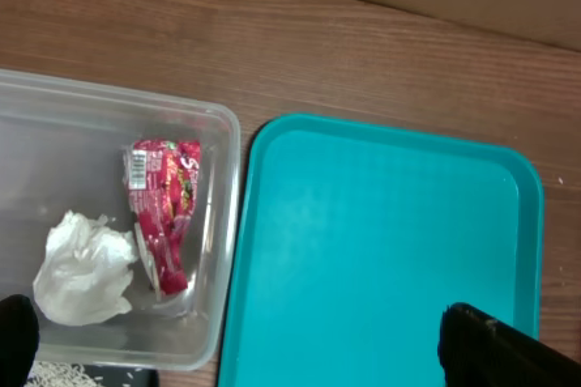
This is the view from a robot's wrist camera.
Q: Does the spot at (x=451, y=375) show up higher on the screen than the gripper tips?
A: no
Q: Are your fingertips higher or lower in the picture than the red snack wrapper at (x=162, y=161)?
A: lower
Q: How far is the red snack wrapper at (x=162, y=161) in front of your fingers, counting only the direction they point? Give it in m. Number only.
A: 0.266
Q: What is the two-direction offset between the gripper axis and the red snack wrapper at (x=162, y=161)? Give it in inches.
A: left 2.7, then down 3.4
